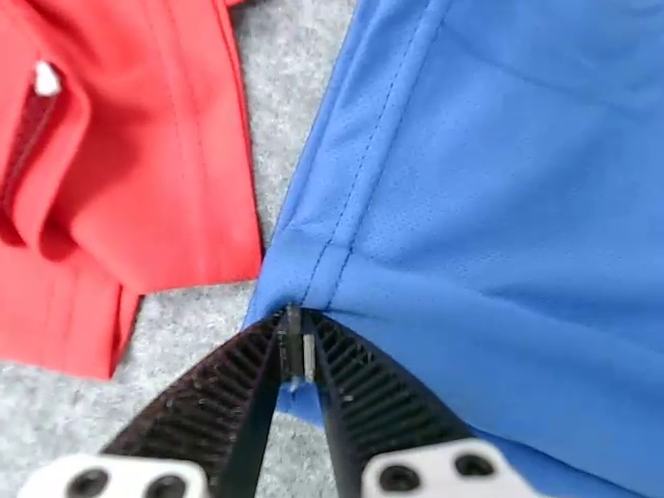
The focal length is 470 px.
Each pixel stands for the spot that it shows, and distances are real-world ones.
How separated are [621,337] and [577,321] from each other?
0.014 m

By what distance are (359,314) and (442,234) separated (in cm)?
3.3

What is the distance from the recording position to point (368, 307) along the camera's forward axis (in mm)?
134

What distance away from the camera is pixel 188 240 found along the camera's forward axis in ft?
0.442

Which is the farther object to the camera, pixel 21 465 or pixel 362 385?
pixel 21 465

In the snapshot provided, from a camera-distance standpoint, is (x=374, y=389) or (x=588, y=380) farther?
(x=588, y=380)

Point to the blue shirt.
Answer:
(498, 206)

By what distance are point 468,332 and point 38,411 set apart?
12.9 centimetres

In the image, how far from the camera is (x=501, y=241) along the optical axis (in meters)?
0.137

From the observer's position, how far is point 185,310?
0.451 feet

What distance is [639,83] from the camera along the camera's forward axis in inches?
5.45

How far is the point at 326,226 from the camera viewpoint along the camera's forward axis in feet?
0.430

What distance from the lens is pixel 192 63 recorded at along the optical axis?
129 millimetres

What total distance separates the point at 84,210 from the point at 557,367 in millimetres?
140

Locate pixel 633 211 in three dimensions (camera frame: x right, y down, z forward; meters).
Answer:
(0.094, -0.010, 0.143)

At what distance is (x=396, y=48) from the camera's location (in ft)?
0.434

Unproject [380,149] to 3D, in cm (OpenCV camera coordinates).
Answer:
(1.6, -2.6, 13.1)
